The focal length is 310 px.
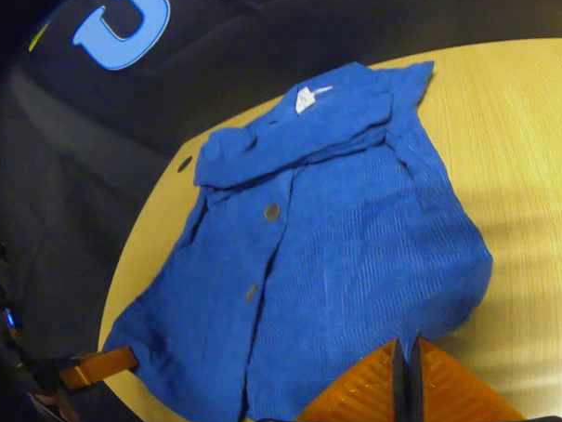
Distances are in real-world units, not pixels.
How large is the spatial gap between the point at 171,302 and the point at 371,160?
326mm

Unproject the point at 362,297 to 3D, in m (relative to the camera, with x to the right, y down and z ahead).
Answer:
(0.059, 0.075, 0.211)

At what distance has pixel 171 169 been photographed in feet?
2.71

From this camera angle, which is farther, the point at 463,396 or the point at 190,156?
the point at 190,156

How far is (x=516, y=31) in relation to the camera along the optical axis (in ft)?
1.05

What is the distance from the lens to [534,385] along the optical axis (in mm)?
98

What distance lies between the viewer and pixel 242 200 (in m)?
0.40

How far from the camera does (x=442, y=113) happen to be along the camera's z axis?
303 millimetres

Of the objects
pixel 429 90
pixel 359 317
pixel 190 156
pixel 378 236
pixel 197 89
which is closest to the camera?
pixel 359 317

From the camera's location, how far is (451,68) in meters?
0.37

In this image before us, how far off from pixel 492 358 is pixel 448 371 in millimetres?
74

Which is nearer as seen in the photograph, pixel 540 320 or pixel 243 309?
pixel 540 320

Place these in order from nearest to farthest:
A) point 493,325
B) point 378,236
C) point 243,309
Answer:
1. point 493,325
2. point 378,236
3. point 243,309

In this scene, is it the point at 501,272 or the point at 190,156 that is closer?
the point at 501,272

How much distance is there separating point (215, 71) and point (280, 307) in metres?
0.62

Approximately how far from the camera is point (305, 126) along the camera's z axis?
433 mm

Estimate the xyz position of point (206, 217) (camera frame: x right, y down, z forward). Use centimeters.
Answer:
(-11.3, 0.8, 43.6)

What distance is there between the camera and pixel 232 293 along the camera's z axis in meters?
0.30

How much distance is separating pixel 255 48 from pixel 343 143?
39.7cm

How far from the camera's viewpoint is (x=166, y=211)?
25.27 inches

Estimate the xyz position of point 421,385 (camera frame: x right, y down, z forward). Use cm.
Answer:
(4.8, 7.8, 8.8)

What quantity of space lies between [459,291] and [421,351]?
7.6 cm

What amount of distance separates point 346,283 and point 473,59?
1.468ft
